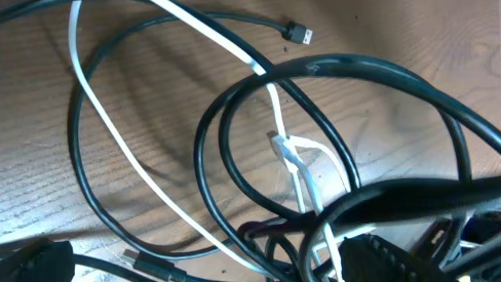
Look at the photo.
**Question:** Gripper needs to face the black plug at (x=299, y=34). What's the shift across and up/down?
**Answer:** Right: 74 millimeters, up: 29 millimeters

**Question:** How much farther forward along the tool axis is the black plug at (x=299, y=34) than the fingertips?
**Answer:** Approx. 211 millimeters

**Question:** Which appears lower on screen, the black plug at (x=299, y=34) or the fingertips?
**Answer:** The fingertips

